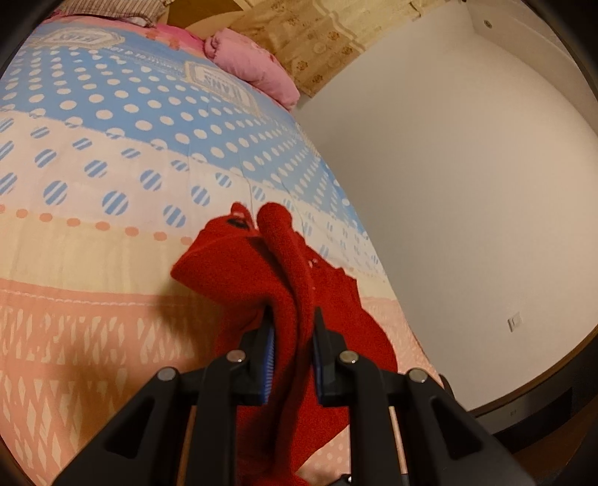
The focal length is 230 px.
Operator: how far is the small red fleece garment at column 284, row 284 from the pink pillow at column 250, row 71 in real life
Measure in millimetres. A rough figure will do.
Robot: 1017
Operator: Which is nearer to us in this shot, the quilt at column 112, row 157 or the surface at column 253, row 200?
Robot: quilt at column 112, row 157
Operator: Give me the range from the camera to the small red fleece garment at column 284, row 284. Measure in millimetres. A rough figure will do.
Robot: 110
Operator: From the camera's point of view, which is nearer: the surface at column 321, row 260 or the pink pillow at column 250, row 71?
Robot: surface at column 321, row 260
